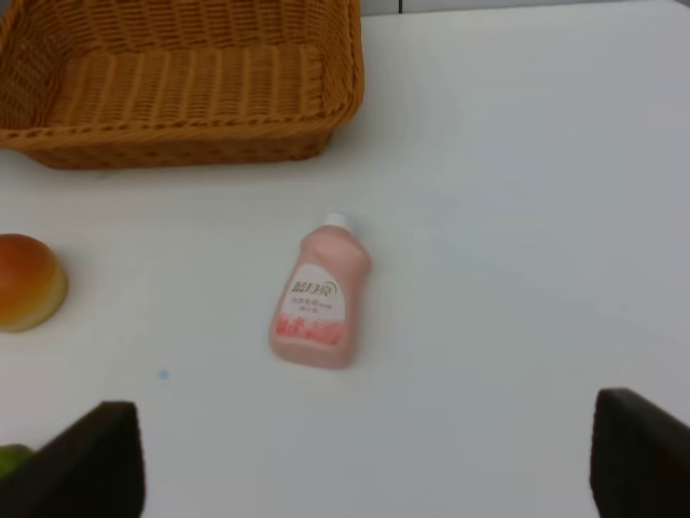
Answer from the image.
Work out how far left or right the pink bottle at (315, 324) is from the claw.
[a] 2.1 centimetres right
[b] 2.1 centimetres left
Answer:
b
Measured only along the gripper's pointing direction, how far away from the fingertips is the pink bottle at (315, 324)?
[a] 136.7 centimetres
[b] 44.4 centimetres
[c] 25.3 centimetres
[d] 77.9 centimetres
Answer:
c
